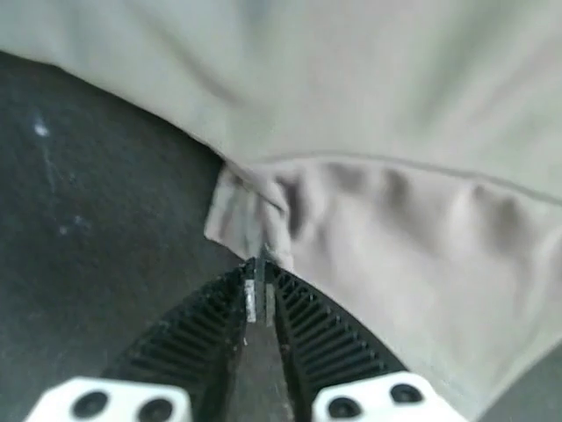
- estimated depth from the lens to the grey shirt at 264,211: 0.150 meters
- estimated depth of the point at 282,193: 0.150 meters
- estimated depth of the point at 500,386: 0.176 meters
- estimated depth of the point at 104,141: 0.132 meters
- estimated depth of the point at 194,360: 0.097 meters
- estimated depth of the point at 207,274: 0.150 meters
